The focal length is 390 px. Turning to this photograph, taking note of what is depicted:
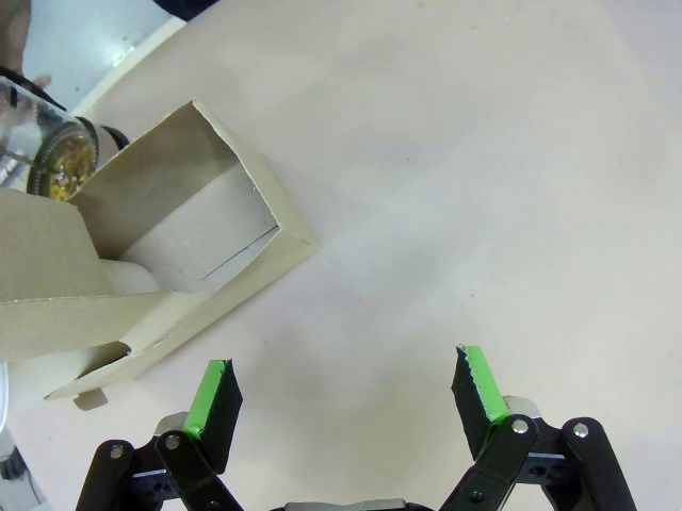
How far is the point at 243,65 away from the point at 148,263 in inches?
6.55

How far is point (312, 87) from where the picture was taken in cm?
25.5

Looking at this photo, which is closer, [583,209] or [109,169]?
[109,169]

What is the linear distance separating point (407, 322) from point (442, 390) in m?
0.05

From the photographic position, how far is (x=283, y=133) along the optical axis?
0.839 feet

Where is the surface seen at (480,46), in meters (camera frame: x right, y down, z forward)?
(0.102, -0.158, 0.240)

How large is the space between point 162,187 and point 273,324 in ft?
0.37

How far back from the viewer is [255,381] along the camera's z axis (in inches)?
9.69

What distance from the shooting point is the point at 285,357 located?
245 millimetres

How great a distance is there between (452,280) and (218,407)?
16.4cm

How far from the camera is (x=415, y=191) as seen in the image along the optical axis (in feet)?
0.79

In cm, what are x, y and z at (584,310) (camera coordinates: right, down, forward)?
(16.1, 3.2, 21.9)

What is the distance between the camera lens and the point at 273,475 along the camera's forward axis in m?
0.24

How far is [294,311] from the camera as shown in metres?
0.25

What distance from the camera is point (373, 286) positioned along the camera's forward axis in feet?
0.79

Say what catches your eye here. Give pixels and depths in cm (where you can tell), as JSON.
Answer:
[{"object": "carrier", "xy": [161, 257], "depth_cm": 26.2}, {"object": "amber drink", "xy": [48, 160]}]

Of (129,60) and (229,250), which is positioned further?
(129,60)

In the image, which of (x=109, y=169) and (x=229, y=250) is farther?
(x=229, y=250)
